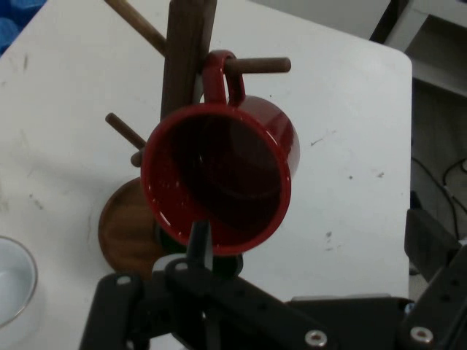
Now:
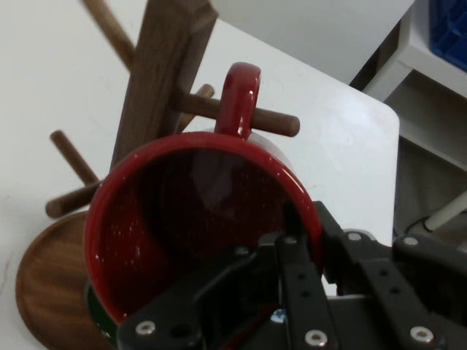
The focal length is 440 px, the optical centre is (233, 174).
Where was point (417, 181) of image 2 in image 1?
[451, 126]
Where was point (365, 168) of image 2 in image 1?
[381, 109]
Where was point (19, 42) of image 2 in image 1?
[68, 42]
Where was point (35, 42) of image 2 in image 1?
[81, 41]
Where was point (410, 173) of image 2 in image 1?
[443, 118]
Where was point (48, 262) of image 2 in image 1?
[120, 210]
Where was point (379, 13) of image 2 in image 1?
out of view
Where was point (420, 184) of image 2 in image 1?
[455, 128]
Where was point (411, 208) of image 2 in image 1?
[447, 152]
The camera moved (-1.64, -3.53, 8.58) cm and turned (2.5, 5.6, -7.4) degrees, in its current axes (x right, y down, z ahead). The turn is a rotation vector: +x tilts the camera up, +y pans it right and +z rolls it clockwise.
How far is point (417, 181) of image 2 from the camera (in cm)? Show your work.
In image 1: (451, 126)
Lens distortion: small
With the camera's turn undone = (451, 126) rotated by (-2.5, -5.6, 7.4) degrees = (402, 171)
Disparity in x = 402 - 417 = -15 px
Pixels from centre = 402 - 233 = 169 px
Depth = (focal length * move right - pixels from centre * move ahead) / disparity = (440 * (-1.64) - 169 * 8.58) / (-15) = (-721.6 - 1450.02) / (-15) = -2171.62 / (-15) = 144.8 cm
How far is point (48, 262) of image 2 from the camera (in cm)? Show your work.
In image 1: (120, 210)
Lens distortion: small
With the camera's turn undone = (120, 210) rotated by (-2.5, -5.6, 7.4) degrees = (67, 213)
Disparity in y = 213 - 262 = -49 px
Pixels from centre = 213 - 174 = 39 px
Depth = (focal length * move down - pixels from centre * move ahead) / disparity = (440 * (-3.53) - 39 * 8.58) / (-49) = (-1553.2 - 334.62) / (-49) = -1887.82 / (-49) = 38.5 cm
